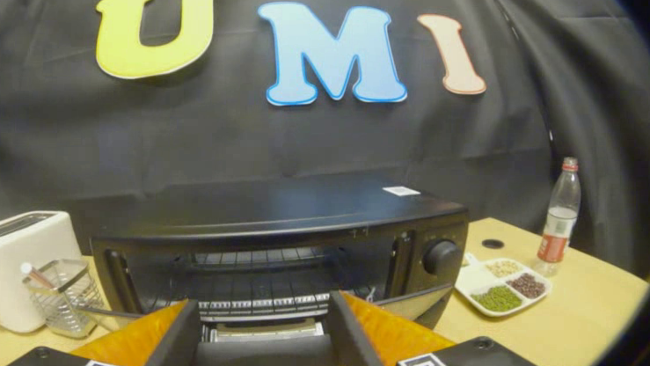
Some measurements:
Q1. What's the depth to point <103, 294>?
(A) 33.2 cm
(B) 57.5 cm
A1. A

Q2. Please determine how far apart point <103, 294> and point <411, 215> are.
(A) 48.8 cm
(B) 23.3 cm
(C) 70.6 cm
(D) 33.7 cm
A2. A

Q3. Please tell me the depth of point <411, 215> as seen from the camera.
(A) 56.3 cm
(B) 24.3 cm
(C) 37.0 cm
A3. B

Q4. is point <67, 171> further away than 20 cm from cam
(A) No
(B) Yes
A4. B

